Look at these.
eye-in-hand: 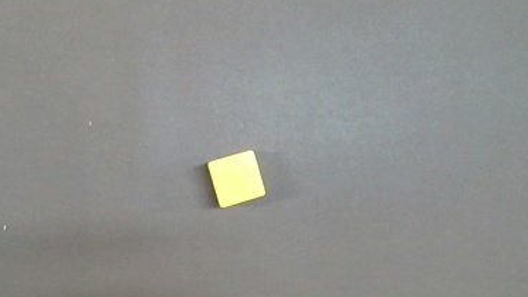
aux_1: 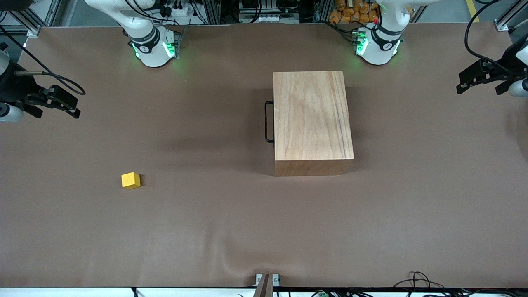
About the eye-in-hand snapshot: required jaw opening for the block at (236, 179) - 0.051 m
